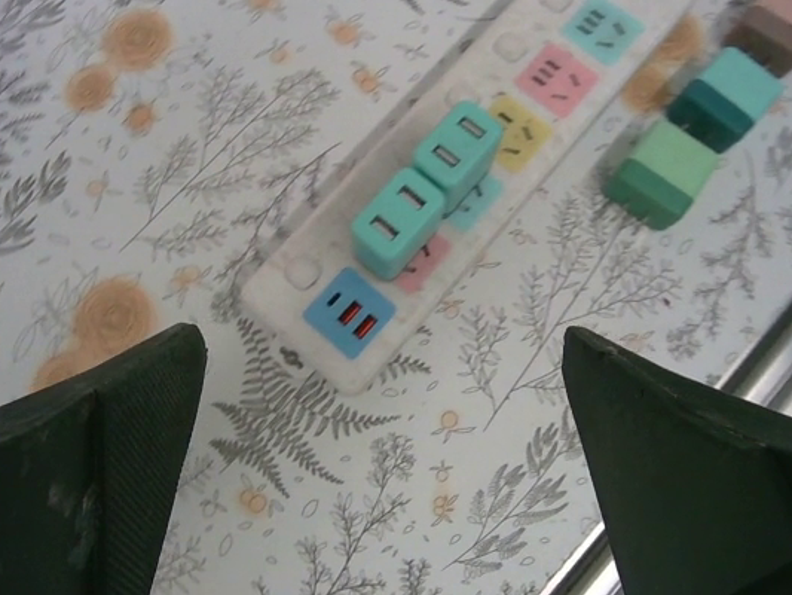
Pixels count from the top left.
(1) Determine the axial distance between the fingertips and the white power strip at (557, 54). Use cm. Reply in plain English.
Solution: The forward offset of the white power strip at (557, 54) from the gripper's fingertips along the approach axis is 21.1 cm.
(2) Determine if the end effector, advanced 20 cm along its pointing direction, would still be short of the blue USB block at (456, 153).
Solution: no
(3) So if I just push forward from here, do I pass within 3 cm of the blue USB block at (456, 153)?
Solution: no
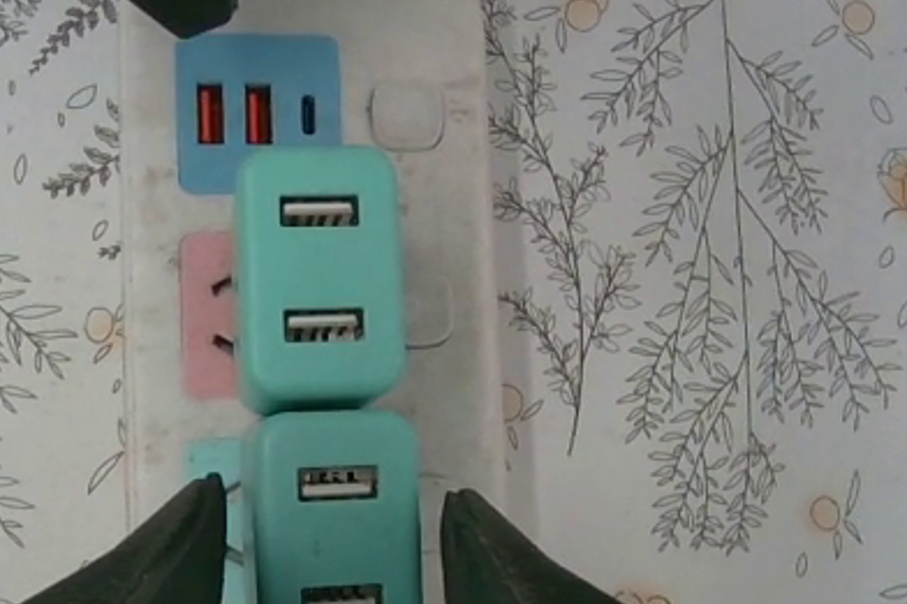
(4) Determine the axial distance between the fingertips and the socket strip at (413, 40). Use cm. Reply in plain English.
Solution: The forward offset of the socket strip at (413, 40) from the gripper's fingertips along the approach axis is 10.0 cm.
(5) So if I just push forward from here, do I pass within 2 cm of the socket strip at (413, 40)?
Solution: no
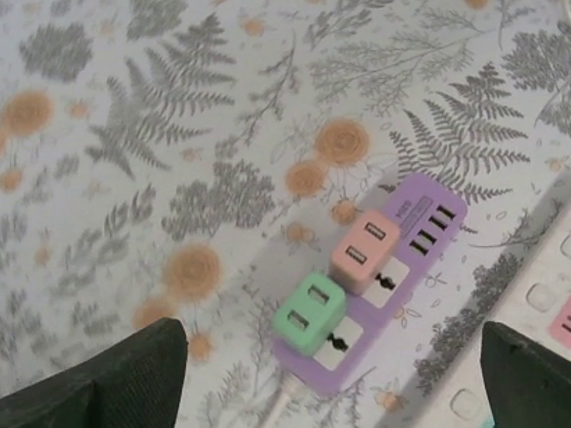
(6) Determine the axial distance between the fingertips and the plug at (306, 320). Use cm. Reply in plain English.
Solution: The forward offset of the plug at (306, 320) from the gripper's fingertips along the approach axis is 8.6 cm.
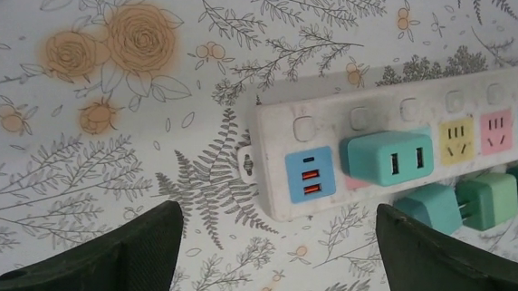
(7) Determine the axial distance between the fingertips and the plug at (486, 196). Use cm. Reply in plain English.
Solution: The forward offset of the plug at (486, 196) from the gripper's fingertips along the approach axis is 9.3 cm.
